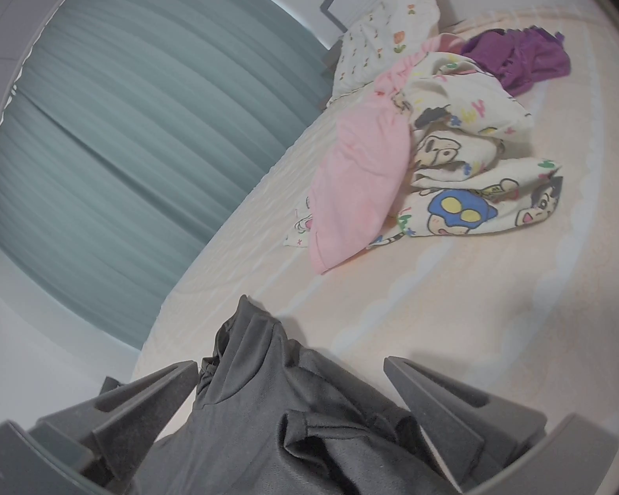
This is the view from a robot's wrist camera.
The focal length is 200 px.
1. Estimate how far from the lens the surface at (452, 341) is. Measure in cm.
9.6
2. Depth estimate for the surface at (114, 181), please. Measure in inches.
40.7
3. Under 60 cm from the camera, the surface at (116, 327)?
No.
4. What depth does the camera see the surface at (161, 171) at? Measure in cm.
113.6
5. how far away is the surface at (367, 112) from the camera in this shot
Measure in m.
0.173
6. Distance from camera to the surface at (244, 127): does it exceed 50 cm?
Yes.
